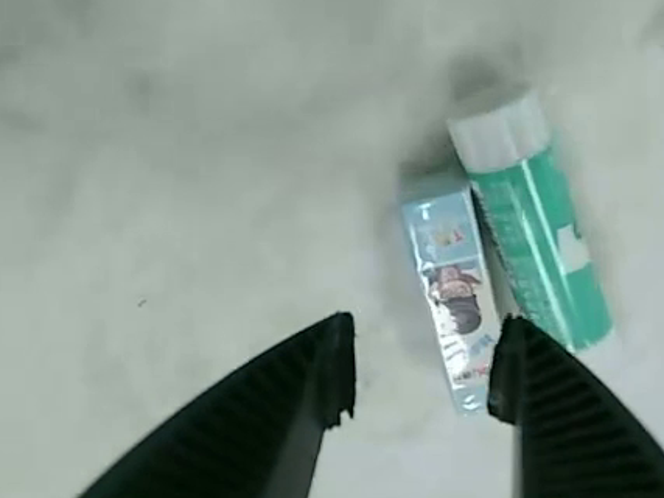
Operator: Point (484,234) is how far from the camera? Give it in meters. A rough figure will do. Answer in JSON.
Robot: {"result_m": 0.16}
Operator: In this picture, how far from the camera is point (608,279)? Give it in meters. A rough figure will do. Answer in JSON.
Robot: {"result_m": 0.17}
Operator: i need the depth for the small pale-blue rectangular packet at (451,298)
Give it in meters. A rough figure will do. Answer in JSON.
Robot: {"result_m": 0.16}
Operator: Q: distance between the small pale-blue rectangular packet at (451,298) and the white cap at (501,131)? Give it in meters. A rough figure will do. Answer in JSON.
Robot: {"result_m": 0.04}
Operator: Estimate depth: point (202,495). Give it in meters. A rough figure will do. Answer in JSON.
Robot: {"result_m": 0.09}
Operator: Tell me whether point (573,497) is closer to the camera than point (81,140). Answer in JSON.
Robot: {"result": true}
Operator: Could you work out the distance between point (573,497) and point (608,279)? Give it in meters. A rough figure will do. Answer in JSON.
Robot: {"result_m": 0.10}
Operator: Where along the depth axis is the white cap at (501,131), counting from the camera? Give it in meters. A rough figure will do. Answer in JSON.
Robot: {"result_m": 0.14}
